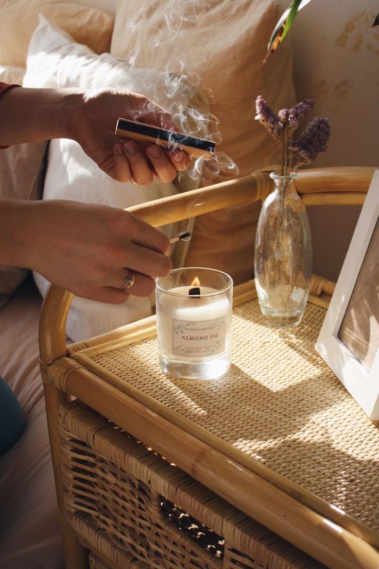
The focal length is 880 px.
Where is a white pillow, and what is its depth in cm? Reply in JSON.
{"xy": [80, 167], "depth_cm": 116.8}
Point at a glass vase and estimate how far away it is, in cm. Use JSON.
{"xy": [282, 255], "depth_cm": 89.7}
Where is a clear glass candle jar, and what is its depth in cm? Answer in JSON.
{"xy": [194, 322], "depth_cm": 80.7}
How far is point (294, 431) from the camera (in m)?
0.770
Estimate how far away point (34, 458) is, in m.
1.017
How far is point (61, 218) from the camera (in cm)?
71.1
